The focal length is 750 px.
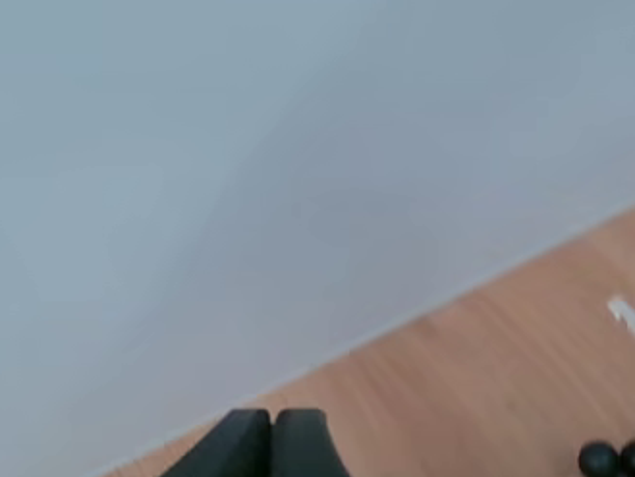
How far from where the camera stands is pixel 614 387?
43.1 centimetres

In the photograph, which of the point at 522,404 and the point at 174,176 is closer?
the point at 174,176

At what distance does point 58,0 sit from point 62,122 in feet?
0.162

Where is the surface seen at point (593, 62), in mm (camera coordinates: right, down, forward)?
(153, -98, 412)

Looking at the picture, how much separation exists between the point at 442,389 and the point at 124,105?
0.257 meters

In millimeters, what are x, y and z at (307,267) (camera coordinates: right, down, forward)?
(-5, 16, 417)

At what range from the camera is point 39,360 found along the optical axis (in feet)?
1.231

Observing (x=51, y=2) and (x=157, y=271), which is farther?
(x=157, y=271)

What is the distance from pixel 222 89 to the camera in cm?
32.1

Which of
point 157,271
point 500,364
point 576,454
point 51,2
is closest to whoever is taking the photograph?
point 51,2

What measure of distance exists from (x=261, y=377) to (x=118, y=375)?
9.2cm

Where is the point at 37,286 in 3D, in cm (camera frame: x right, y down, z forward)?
(-12.6, 2.2, 34.6)

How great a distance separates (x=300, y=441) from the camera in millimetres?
110

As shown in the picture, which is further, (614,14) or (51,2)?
(614,14)

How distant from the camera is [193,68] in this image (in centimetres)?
30.9

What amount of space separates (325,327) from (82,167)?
7.63 inches

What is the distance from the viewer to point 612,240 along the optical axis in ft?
1.661

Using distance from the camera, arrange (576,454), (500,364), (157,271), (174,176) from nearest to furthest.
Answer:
(174,176)
(157,271)
(576,454)
(500,364)

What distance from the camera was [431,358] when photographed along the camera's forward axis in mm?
469

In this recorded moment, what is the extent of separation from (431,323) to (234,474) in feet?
1.309

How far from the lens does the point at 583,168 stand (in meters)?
0.472

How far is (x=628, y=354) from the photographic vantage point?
44.5 cm

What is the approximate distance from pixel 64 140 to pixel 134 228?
0.191ft
